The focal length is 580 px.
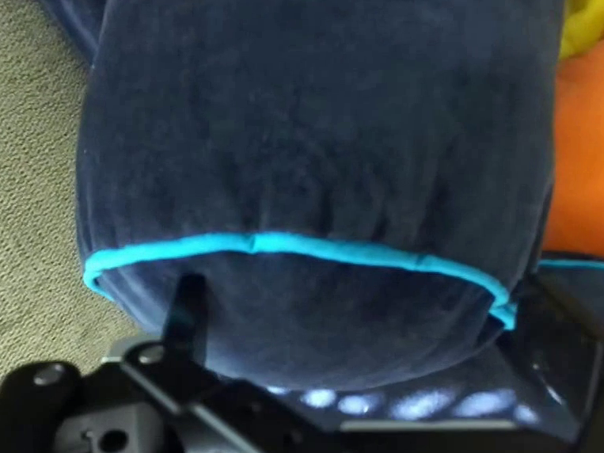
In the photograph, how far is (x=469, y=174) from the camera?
0.155 meters

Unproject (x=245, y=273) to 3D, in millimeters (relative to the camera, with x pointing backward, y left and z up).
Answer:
(-152, 15, -12)

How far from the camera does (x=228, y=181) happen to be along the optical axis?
0.149m

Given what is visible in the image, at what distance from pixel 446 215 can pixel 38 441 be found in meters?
0.108

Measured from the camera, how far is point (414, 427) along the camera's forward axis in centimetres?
9.9

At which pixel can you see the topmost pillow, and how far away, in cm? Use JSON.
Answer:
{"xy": [315, 129], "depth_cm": 15.2}

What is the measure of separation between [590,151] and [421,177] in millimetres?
238

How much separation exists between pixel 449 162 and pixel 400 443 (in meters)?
0.082

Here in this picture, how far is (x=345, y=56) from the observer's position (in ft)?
0.506

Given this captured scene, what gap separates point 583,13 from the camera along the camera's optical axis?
15.78 inches

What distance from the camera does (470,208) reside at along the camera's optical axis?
0.507ft

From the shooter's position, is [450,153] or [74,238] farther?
[74,238]

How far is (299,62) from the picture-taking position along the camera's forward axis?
0.155 meters

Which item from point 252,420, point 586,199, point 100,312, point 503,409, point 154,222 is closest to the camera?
point 252,420

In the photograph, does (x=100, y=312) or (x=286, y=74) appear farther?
(x=100, y=312)

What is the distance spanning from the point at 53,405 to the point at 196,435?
0.026m

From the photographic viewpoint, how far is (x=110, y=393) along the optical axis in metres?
0.110

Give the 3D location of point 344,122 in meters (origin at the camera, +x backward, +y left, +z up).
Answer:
(-0.152, -0.011, 0.027)
